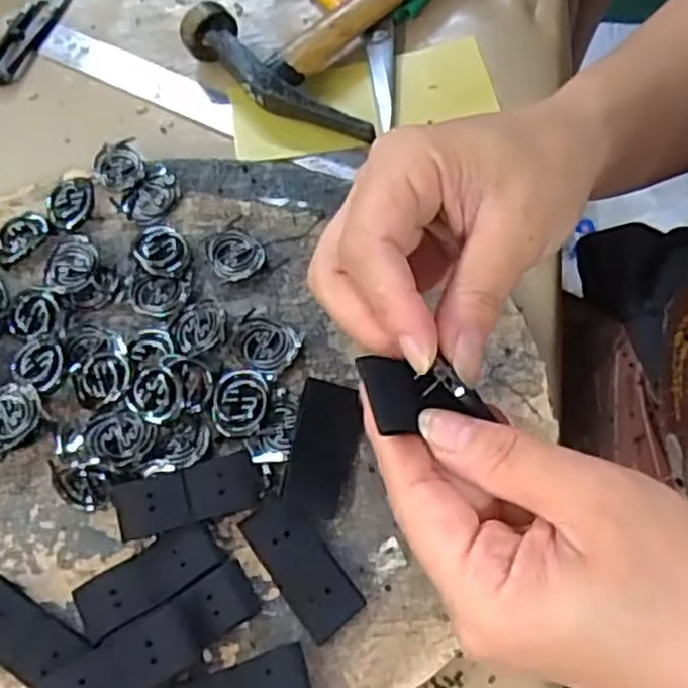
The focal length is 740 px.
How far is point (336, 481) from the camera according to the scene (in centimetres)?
34.4

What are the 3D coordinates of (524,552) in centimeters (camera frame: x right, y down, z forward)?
(4.9, 5.5, 19.7)

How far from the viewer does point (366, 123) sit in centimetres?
41.9

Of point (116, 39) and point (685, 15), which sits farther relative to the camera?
point (116, 39)

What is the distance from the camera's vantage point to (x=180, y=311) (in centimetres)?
38.6

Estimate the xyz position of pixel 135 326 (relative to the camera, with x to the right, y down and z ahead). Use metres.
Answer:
(-0.102, -0.010, 0.388)

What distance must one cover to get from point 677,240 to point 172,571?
390 mm

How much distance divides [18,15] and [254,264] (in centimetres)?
27.2

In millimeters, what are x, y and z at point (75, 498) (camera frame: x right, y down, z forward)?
(-117, 68, 350)

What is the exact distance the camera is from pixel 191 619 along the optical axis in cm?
32.2

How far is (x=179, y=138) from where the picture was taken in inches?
18.19

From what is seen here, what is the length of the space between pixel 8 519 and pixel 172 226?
0.533 ft

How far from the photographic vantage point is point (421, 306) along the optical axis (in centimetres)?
22.2

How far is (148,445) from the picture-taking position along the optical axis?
0.356 metres

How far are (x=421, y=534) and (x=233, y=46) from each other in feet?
1.134

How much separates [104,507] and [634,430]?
0.844ft

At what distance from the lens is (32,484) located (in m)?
0.365

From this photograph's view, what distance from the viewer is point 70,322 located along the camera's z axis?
389 mm

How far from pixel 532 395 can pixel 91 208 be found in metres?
0.258
